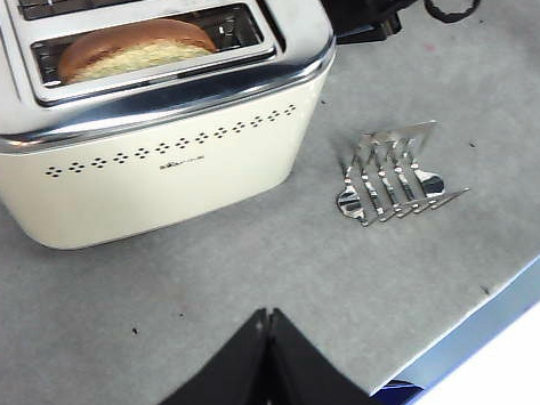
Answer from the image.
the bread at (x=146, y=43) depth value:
319 millimetres
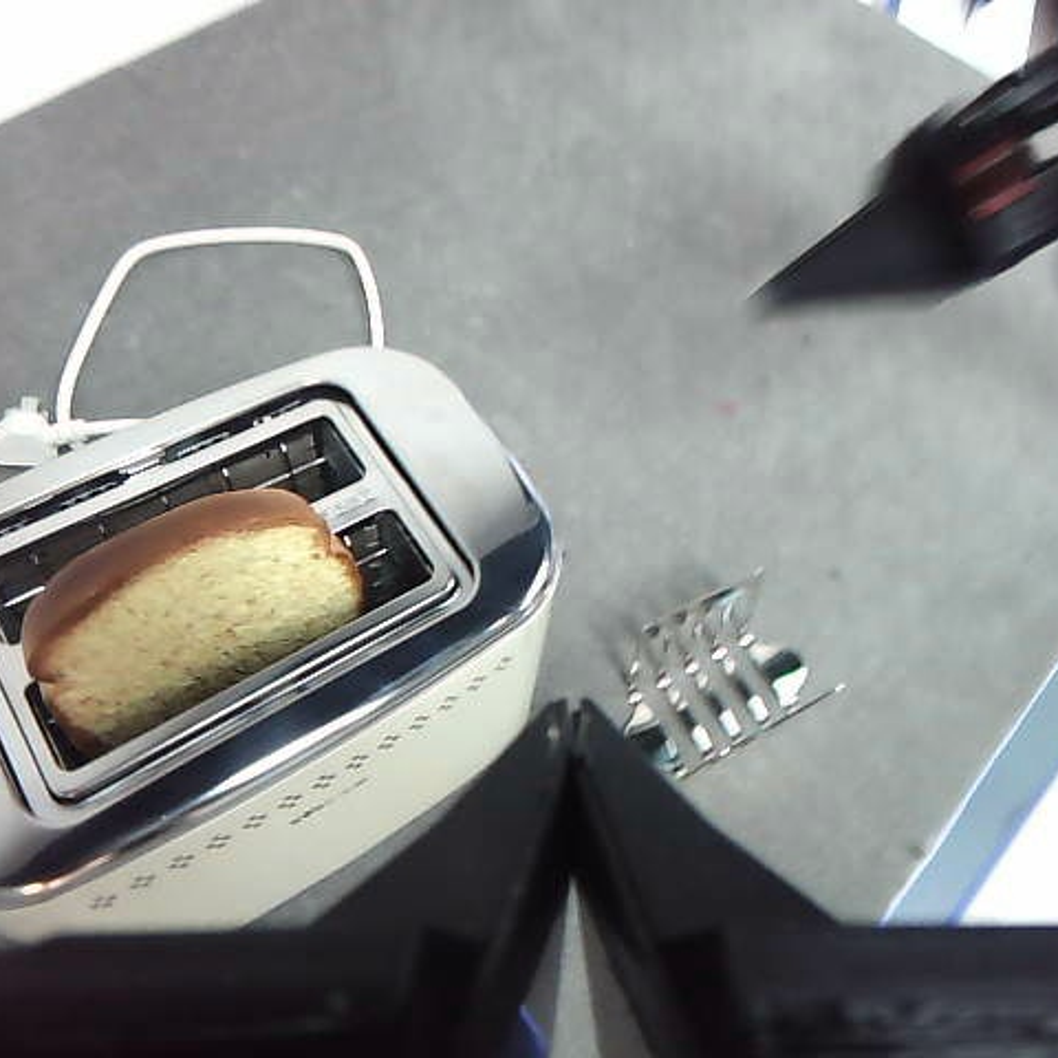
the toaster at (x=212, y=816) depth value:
330 millimetres
